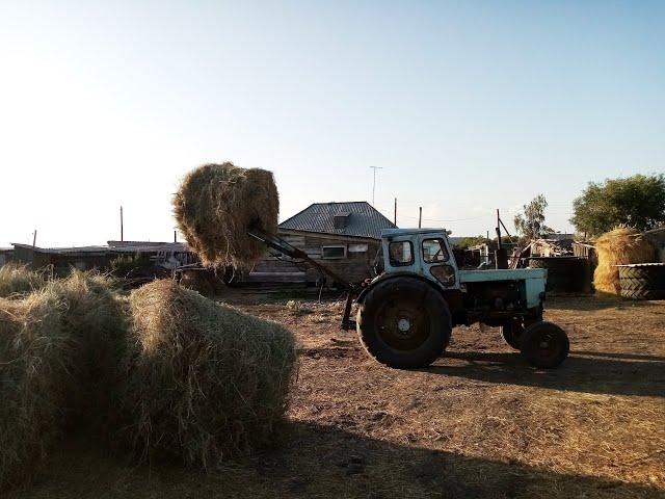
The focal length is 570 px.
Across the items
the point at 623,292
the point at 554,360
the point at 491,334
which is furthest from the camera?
the point at 623,292

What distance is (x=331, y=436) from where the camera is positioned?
5.40 meters

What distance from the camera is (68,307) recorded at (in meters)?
4.55

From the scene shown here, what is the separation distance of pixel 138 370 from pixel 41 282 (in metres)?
1.81

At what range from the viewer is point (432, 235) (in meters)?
9.14

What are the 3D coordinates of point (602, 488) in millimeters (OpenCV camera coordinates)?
(1969, 1741, 4184)

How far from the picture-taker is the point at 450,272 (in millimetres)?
9133

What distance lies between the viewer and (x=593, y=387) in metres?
7.29

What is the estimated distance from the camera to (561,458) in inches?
188

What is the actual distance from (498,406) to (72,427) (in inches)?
169

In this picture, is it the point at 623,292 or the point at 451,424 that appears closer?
the point at 451,424

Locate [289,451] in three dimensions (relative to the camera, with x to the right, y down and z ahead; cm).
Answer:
(-37, 174, 494)

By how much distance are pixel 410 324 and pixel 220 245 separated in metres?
3.26

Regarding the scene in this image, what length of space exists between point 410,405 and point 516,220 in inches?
1977

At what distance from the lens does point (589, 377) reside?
7.84m

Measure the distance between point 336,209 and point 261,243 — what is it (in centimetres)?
2267

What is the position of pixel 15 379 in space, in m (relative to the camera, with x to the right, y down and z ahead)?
(-2.08, 0.86, 3.76)

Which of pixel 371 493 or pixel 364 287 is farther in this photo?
pixel 364 287

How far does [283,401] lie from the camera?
5141mm

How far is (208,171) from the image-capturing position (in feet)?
30.6

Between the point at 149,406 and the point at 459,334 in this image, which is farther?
the point at 459,334

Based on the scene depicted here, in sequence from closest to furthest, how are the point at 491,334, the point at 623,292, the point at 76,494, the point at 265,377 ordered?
the point at 76,494, the point at 265,377, the point at 491,334, the point at 623,292

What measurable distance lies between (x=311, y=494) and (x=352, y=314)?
35.4 ft
